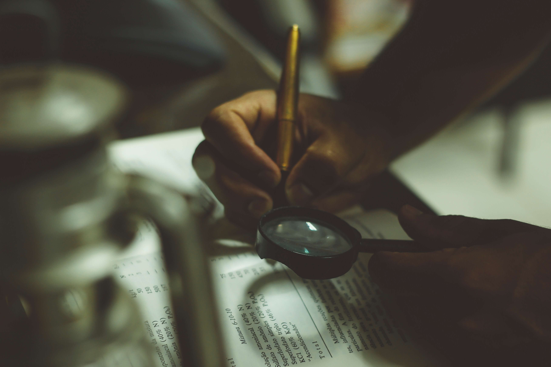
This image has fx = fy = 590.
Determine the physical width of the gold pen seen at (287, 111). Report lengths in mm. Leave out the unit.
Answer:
11
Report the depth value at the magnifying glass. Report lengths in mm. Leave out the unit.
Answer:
312
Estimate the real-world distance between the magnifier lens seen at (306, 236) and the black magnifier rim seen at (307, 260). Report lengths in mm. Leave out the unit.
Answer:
28
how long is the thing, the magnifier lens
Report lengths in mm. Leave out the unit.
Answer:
49
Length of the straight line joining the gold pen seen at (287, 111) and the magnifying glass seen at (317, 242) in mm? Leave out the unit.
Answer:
89
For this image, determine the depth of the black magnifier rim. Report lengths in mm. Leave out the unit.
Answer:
291
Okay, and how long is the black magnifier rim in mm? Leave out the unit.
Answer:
52
